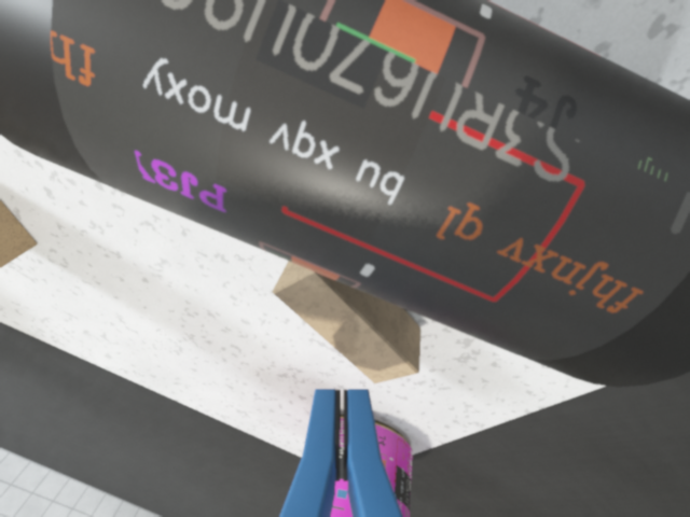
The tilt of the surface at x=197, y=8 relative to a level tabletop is 35°.
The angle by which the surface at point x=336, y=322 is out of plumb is 90°.
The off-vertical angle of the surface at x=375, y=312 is 0°.
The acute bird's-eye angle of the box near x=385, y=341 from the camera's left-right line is 50°.
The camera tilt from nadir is 41°.
